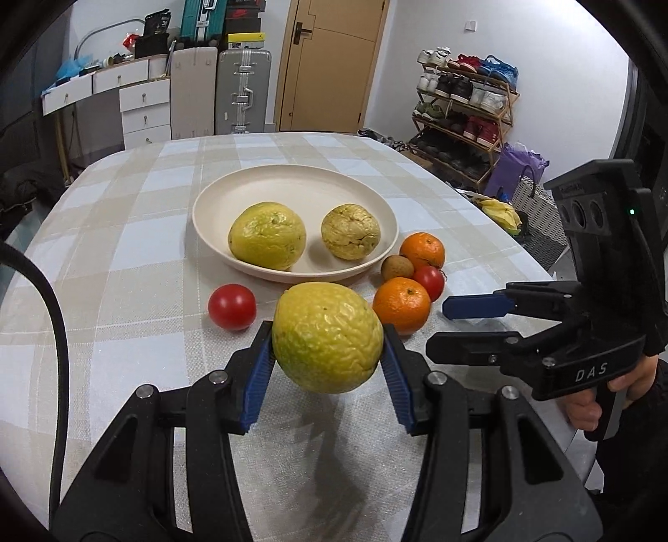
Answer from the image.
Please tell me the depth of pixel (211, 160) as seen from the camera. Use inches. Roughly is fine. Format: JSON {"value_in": 16}
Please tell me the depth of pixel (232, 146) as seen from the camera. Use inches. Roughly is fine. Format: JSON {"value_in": 19}
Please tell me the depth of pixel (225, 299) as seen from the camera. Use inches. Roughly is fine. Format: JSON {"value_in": 7}
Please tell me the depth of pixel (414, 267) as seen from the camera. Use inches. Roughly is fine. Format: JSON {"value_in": 10}
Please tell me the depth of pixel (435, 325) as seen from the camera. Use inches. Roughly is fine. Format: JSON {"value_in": 9}
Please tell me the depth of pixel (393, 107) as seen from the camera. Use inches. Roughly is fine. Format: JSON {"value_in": 88}
